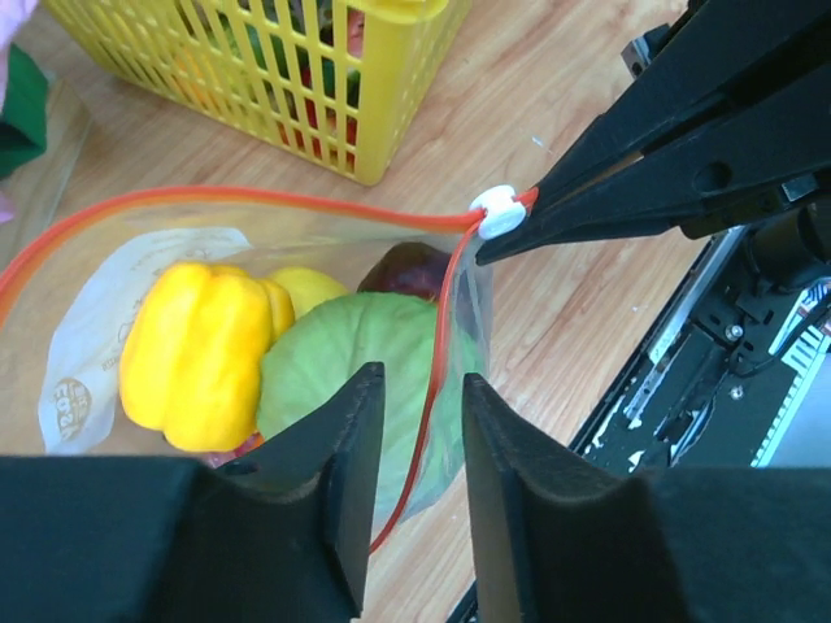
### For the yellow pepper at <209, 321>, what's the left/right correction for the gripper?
Left 93 mm

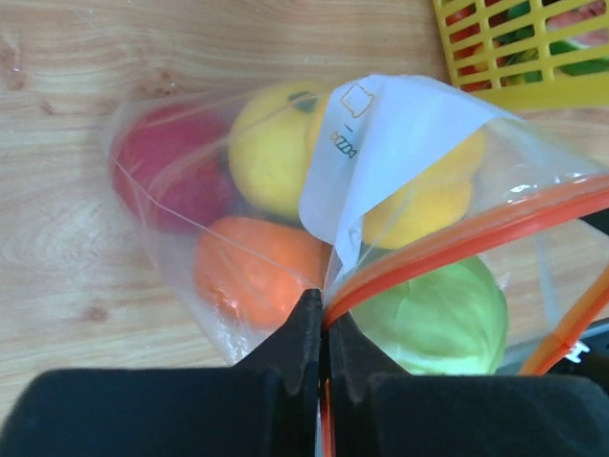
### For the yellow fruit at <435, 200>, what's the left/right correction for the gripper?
Right 34 mm

